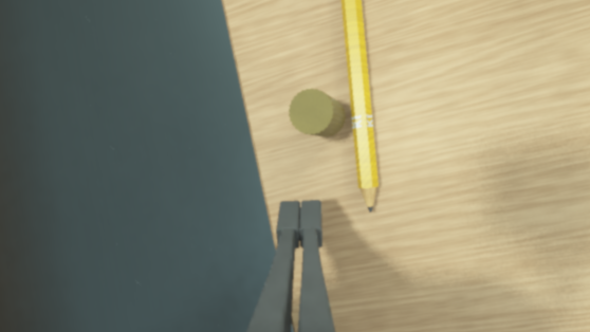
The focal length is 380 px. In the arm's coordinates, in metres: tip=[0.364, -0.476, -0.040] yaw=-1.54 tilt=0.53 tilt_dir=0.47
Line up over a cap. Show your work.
Cap: pixel (316, 113)
Going straight down, the gripper lands at: (311, 204)
Error right in the picture ≈ 0.011 m
Error up in the picture ≈ 0.043 m
Picture right, in the arm's axes = (cos(yaw), sin(yaw)) = (cos(-1.54), sin(-1.54)) = (0.031, -1.000)
Picture up, in the arm's axes = (-sin(yaw), cos(yaw)) = (1.000, 0.031)
Move = error right × picture right + error up × picture up = 0.011 × (0.031, -1.000) + 0.043 × (1.000, 0.031) = (0.043, -0.010) m
Target = tip + move = (0.364, -0.476) + (0.043, -0.010) = (0.407, -0.486) m
Length of the move = √(0.043² + (-0.010)²) = 0.044 m
Already lined up (within 0.02 m)? 0.044 ≥ 0.02, so no
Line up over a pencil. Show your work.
Pencil: pixel (358, 86)
Going straight down, the gripper lands at: (311, 204)
Error right in the picture ≈ 0.028 m
Error up in the picture ≈ 0.057 m
Picture right, in the arm's axes = (cos(yaw), sin(yaw)) = (cos(-1.54), sin(-1.54)) = (0.031, -1.000)
Picture up, in the arm's axes = (-sin(yaw), cos(yaw)) = (1.000, 0.031)
Move = error right × picture right + error up × picture up = 0.028 × (0.031, -1.000) + 0.057 × (1.000, 0.031) = (0.058, -0.026) m
Target = tip + move = (0.364, -0.476) + (0.058, -0.026) = (0.422, -0.502) m
Length of the move = √(0.058² + (-0.026)²) = 0.064 m
Already lined up (within 0.02 m)? 0.064 ≥ 0.02, so no
